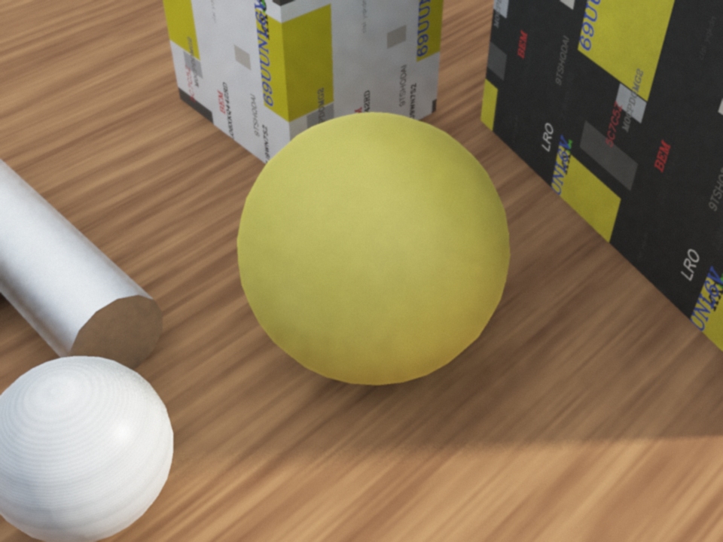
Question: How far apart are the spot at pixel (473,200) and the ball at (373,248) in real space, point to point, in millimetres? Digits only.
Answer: 27

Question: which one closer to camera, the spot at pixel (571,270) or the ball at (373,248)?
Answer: ball at (373,248)

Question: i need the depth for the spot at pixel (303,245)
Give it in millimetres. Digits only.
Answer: 180

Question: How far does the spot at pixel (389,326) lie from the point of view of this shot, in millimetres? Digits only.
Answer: 181

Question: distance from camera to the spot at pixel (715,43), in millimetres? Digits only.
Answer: 197

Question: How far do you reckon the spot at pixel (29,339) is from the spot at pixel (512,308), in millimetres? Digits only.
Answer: 135

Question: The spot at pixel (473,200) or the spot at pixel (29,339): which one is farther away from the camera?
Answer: spot at pixel (29,339)

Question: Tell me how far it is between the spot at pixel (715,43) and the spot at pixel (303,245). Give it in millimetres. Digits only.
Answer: 108

